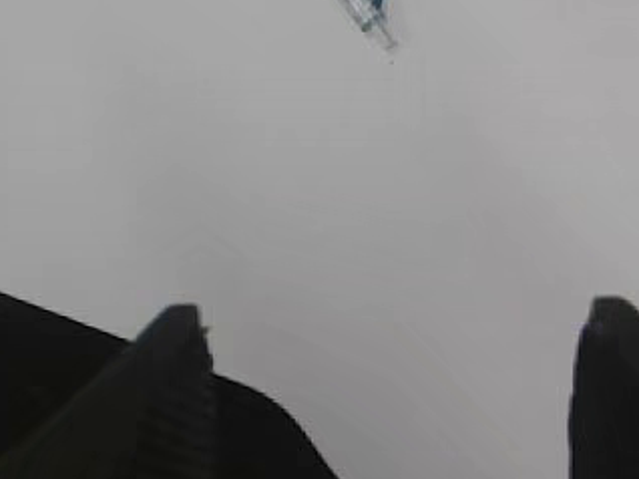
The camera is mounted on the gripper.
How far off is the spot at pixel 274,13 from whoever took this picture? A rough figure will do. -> 385 millimeters
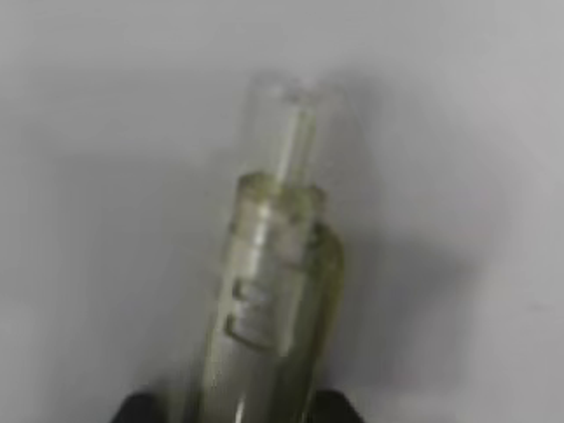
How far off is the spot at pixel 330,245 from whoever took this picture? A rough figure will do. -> 108 millimeters
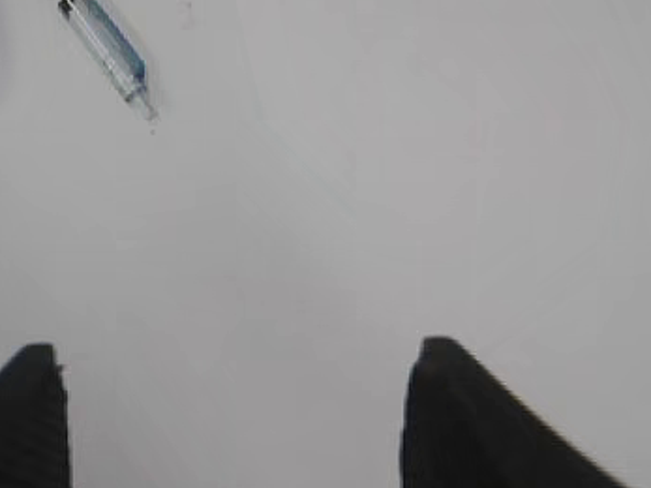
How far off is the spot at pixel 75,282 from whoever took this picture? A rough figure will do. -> 373 millimeters
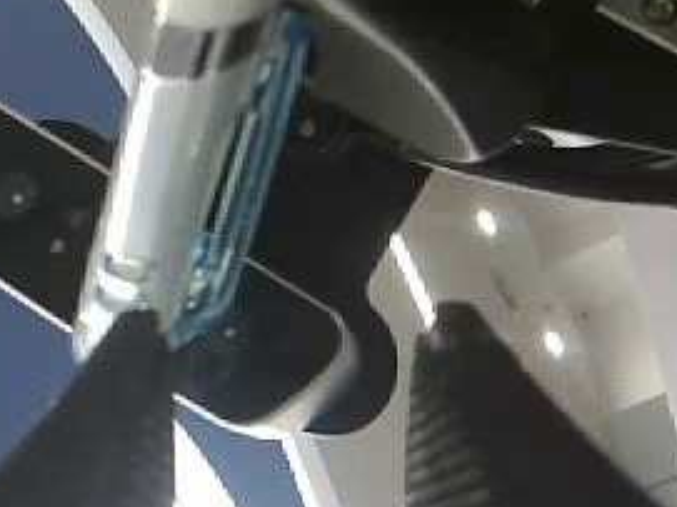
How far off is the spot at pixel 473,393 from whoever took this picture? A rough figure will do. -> 99 millimeters
